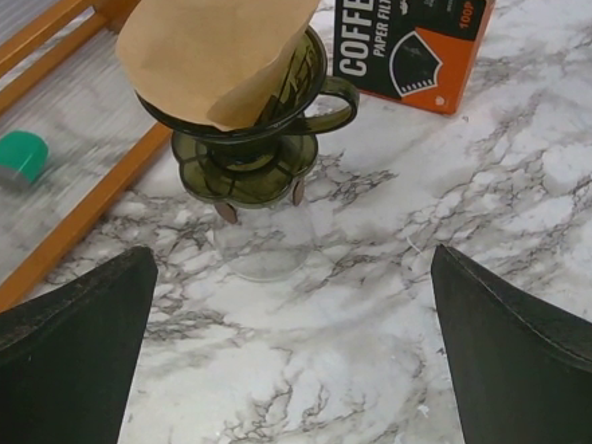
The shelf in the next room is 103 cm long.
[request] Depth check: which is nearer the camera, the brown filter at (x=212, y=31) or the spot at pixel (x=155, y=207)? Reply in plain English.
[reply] Between the brown filter at (x=212, y=31) and the spot at pixel (x=155, y=207), the one closer to the camera is the brown filter at (x=212, y=31).
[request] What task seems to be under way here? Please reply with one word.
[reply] Coffee-making
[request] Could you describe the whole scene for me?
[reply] A dark green, see-through coffee dripper with a brown paper filter in it sits above a clear vessel on a white marble-patterned surface. Behind it is a black and orange box of paper filters, and wooden strips run along the left near a small green object. Two dark gripper jaws reach in from the bottom corners.
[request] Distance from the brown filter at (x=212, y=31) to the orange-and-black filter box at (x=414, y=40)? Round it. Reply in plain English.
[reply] The estimated distance from the brown filter at (x=212, y=31) to the orange-and-black filter box at (x=414, y=40) is 26 cm.
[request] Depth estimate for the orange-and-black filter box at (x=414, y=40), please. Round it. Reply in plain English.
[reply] The distance between the lens and the orange-and-black filter box at (x=414, y=40) is 47 cm.
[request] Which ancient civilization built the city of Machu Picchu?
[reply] The Inca built Machu Picchu.
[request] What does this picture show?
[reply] It shows a gripper's two dark jaws in front of a green coffee dripper holding a brown paper filter on a marble-patterned surface.
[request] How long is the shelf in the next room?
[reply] 103 cm
